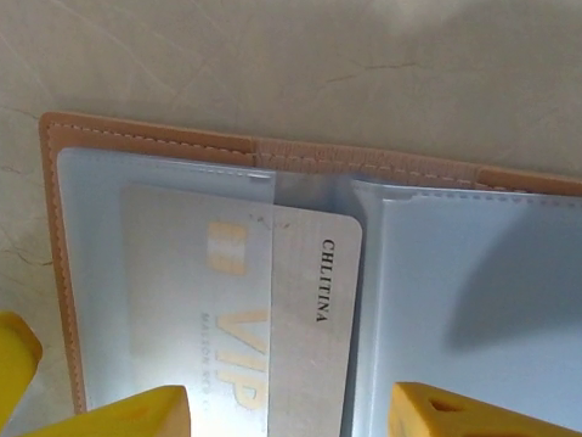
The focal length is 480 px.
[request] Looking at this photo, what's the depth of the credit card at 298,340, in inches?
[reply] 4
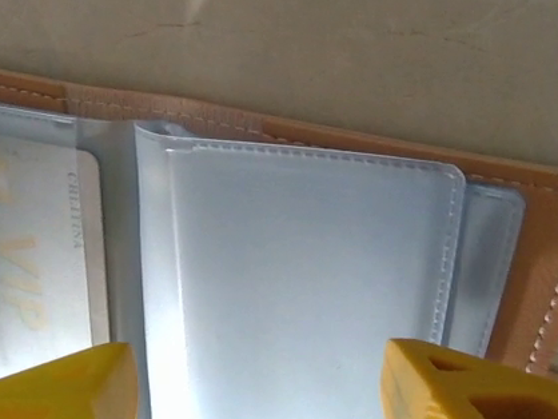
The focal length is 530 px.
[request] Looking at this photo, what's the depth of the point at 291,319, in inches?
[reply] 4
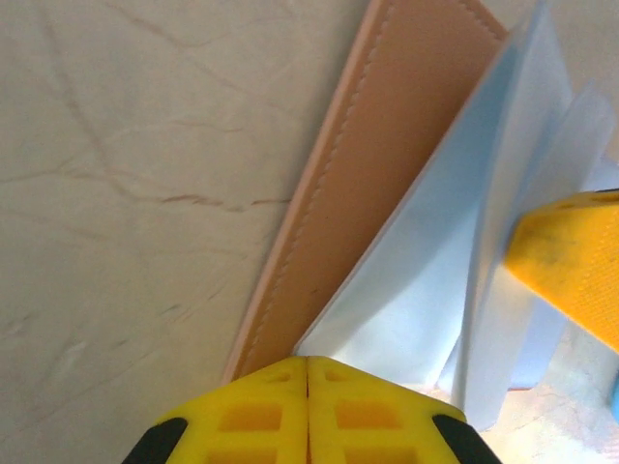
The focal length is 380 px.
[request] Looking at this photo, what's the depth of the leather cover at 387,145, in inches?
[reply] 4
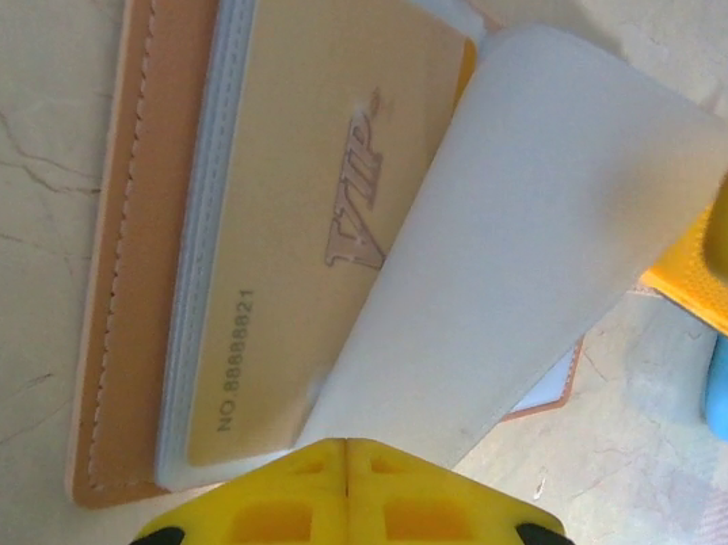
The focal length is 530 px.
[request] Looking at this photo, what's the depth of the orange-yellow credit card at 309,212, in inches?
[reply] 4
